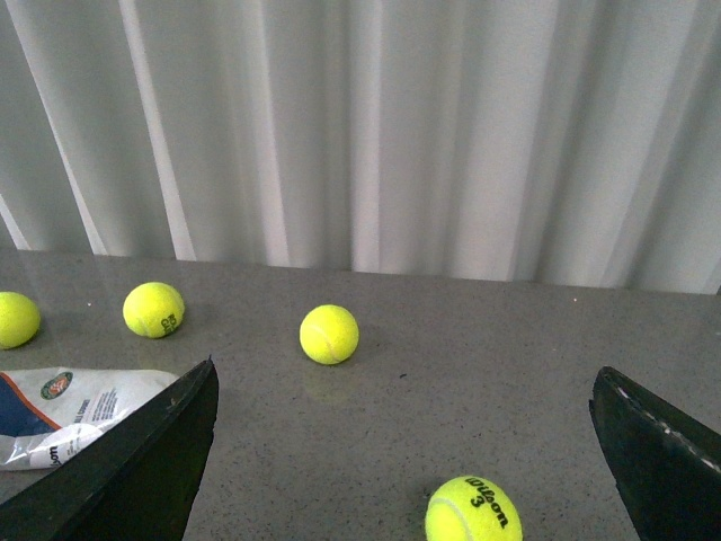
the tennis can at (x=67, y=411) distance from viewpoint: 39 centimetres.
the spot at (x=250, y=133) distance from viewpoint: 63 centimetres.
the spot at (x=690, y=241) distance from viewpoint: 65 centimetres.
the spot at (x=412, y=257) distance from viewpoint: 72 centimetres.
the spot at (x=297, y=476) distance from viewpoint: 40 centimetres.
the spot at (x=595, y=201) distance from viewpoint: 64 centimetres.
